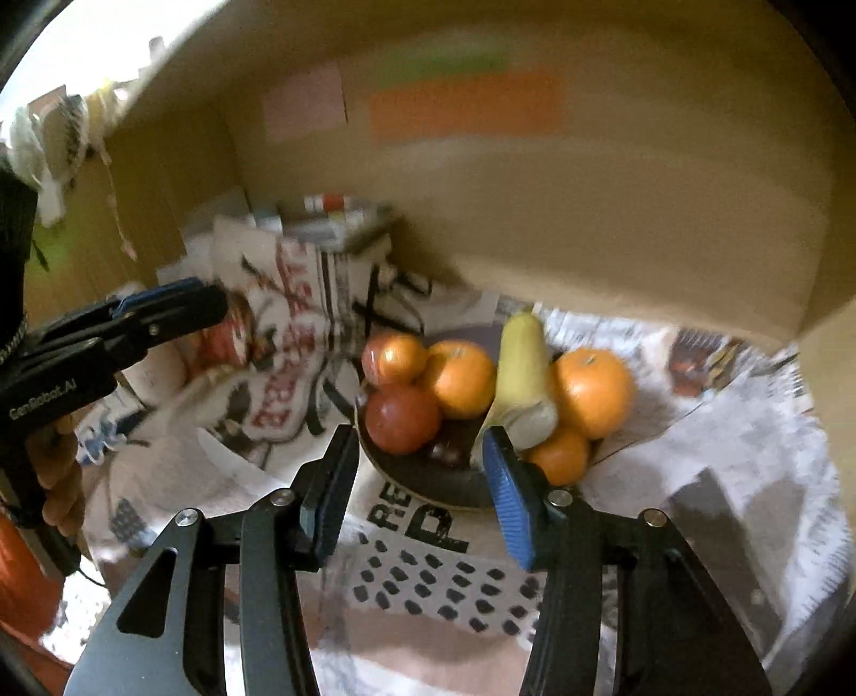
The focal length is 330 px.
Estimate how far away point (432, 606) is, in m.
0.146
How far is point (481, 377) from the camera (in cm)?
22.9
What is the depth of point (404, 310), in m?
0.344
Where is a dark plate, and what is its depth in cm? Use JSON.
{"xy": [429, 479], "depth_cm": 20.1}
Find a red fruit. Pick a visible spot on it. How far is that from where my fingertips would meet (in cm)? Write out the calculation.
Where the fingertips would meet: pixel (420, 446), depth ≈ 12.9 cm
Red fruit: pixel (402, 416), depth ≈ 20.4 cm
Ahead = object depth - fingertip depth = 20.4 - 12.9 = 7.5 cm
Right of the fingertips ≈ -1.1 cm
Down from the fingertips ≈ 0.2 cm
Total distance = sqrt(ahead^2 + right^2 + down^2) = sqrt(7.5^2 + (-1.1)^2 + 0.2^2) = 7.6 cm
